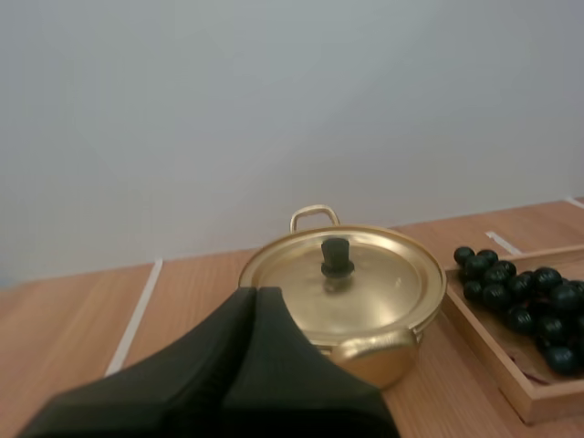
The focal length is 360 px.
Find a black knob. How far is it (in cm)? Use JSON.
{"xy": [338, 266], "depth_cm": 29.2}
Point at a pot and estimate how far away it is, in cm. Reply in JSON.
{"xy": [363, 287], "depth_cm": 27.6}
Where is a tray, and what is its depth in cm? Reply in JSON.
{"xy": [548, 396], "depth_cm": 23.3}
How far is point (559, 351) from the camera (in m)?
0.25
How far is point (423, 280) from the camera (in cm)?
28.4
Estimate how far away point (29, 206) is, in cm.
45.2
